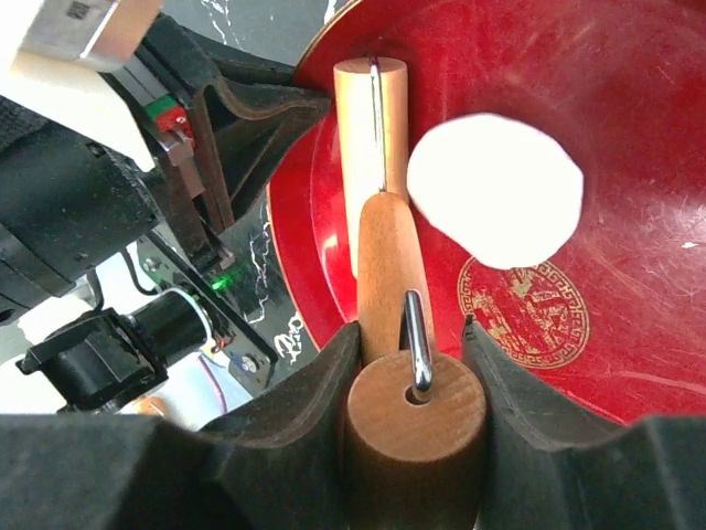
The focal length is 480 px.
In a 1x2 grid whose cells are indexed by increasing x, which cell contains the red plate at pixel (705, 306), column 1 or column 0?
column 1

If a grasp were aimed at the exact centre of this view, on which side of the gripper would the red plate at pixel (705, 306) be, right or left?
right

